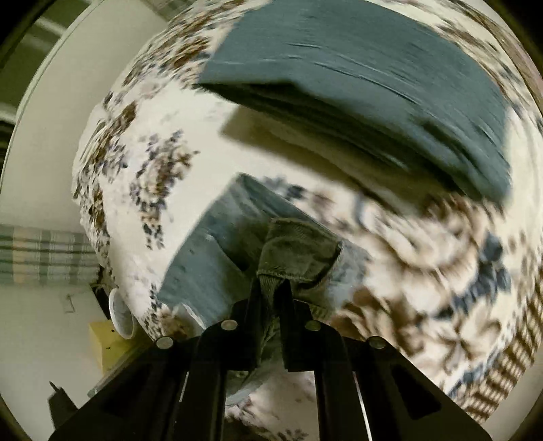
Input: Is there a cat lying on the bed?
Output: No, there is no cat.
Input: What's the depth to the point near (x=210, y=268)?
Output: Approx. 0.33 meters.
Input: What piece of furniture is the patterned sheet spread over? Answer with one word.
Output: Bed
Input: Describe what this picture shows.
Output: A black gripper reaches toward a crumpled blue-grey cloth on a bed with a floral sheet, with a blue-grey pillow nearby.
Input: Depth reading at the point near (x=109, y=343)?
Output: Approx. 0.72 meters.
